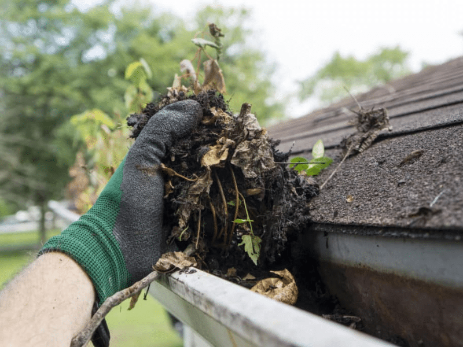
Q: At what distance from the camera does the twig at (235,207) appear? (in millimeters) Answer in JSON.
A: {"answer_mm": 442}
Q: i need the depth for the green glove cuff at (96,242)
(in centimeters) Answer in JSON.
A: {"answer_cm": 42.6}
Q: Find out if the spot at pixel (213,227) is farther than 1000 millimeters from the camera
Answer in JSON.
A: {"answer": false}
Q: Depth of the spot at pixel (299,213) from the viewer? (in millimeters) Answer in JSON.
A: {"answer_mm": 425}
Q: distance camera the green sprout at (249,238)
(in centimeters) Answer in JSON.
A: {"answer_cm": 43.3}
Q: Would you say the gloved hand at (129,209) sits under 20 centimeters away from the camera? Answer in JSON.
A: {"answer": false}
